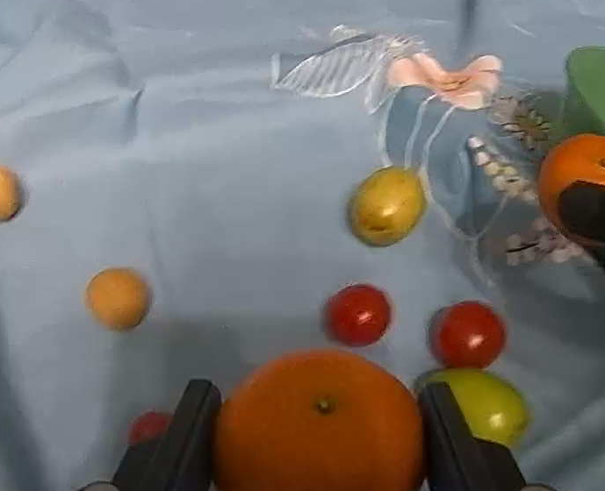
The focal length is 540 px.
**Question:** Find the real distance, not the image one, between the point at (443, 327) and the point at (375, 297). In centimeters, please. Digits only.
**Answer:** 3.3

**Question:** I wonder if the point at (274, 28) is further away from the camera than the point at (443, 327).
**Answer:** yes

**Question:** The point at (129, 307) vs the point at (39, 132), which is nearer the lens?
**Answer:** point at (129, 307)

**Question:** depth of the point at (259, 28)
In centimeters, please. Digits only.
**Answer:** 39.6

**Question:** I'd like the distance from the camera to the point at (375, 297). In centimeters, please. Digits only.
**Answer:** 22.5

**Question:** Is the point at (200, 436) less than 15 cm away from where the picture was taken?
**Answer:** yes

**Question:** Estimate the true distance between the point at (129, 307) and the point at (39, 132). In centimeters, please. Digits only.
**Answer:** 12.2

